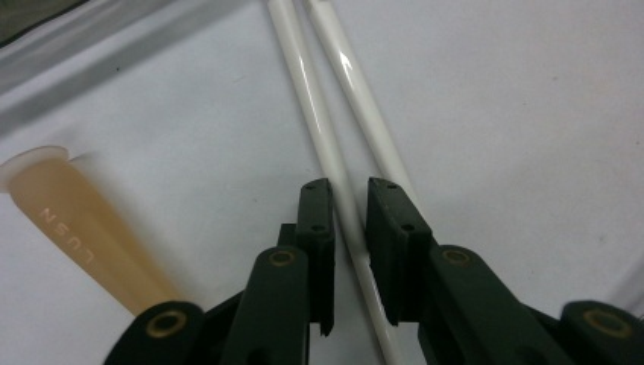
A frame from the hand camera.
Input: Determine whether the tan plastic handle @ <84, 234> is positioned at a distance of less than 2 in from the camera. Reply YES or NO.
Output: NO
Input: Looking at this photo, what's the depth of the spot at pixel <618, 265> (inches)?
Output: 4.4
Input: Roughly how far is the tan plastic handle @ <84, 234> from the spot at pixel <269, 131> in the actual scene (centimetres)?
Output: 6.3
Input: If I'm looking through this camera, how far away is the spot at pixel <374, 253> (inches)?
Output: 3.4
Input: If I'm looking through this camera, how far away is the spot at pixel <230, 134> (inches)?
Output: 4.4
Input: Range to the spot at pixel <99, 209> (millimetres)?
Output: 102
